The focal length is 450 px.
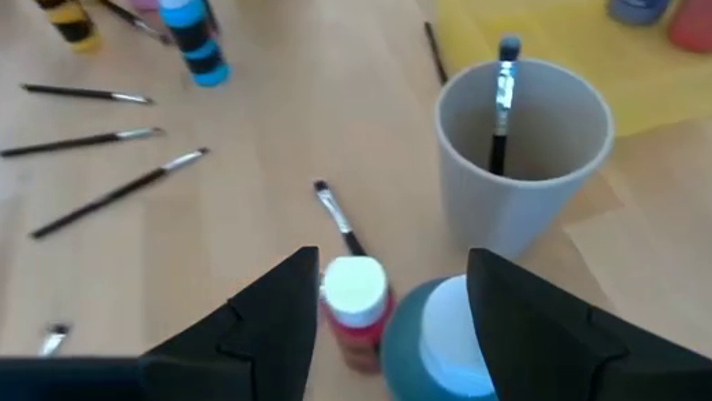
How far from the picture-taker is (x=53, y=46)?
465mm

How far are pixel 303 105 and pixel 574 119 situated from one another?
22.5cm

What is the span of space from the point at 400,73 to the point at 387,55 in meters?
0.027

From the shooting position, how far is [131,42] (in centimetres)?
45.4

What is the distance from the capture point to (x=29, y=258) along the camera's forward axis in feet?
1.067

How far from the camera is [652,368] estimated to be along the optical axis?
5.6 centimetres

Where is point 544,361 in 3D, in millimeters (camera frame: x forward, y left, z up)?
(71, -30, -26)

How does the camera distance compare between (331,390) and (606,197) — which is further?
(606,197)

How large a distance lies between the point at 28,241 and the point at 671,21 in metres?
0.555

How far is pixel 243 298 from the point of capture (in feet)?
0.251

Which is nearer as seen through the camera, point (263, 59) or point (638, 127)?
point (638, 127)

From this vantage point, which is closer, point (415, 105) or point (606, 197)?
point (606, 197)

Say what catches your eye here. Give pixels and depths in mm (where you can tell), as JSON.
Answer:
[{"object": "dark teal bottle", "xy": [448, 358]}, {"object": "small red bottle", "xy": [357, 307], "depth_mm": 181}]

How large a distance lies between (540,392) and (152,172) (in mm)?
342

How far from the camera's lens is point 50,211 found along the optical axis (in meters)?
0.346

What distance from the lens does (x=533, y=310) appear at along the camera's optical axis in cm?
7.4

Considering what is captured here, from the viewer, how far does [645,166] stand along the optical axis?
1.051 feet

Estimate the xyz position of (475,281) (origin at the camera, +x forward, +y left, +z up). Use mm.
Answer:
(100, -27, -18)
